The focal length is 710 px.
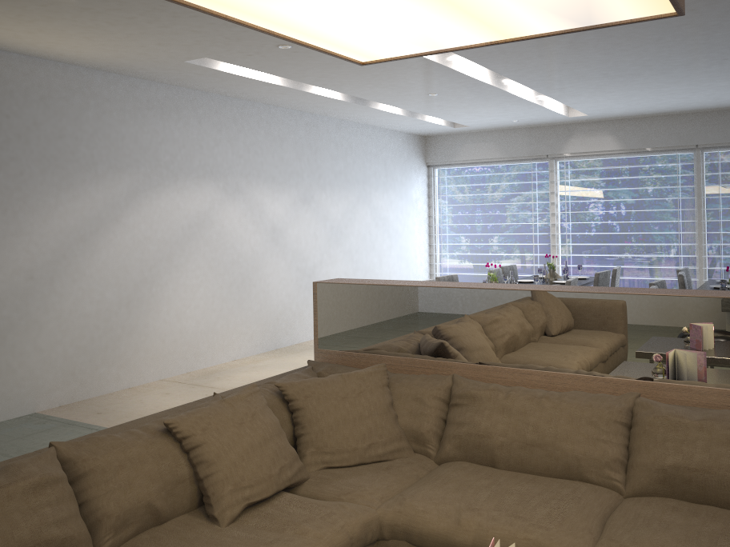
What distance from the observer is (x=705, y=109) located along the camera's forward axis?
8.14 metres

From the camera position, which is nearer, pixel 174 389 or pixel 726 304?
pixel 726 304

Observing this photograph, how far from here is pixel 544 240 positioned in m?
9.54

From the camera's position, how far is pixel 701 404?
8.48 feet

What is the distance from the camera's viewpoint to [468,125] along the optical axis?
900cm

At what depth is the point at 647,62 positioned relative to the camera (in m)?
5.52

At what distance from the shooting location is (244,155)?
22.3 feet

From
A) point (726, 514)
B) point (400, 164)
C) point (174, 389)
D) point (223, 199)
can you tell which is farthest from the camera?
point (400, 164)

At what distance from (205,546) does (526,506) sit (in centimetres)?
98

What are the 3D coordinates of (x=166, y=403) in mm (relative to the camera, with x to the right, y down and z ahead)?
(-1444, 939, 5199)

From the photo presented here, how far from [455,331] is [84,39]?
10.2 feet

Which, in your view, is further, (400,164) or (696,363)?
(400,164)

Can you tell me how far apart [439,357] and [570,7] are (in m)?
1.60

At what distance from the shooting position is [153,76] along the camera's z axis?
5572 millimetres

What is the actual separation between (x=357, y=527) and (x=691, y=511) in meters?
1.01

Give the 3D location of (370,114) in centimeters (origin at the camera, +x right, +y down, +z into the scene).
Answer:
(6, -180, 791)

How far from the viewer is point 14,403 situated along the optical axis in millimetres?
4858

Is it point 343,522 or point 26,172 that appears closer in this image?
point 343,522

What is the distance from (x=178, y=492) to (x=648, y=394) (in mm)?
1693

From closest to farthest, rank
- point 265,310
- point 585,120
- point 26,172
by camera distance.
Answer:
point 26,172
point 265,310
point 585,120

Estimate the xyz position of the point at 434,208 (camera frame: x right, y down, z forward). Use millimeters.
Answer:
(1009, -953, 10298)

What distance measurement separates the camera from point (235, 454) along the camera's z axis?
229cm

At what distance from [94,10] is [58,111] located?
1.44 meters
